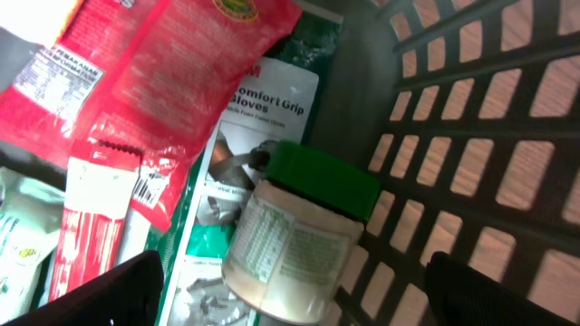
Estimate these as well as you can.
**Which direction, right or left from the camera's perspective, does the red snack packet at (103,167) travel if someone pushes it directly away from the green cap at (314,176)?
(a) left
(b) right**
(a) left

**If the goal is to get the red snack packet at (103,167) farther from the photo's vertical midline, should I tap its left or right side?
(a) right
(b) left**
(a) right

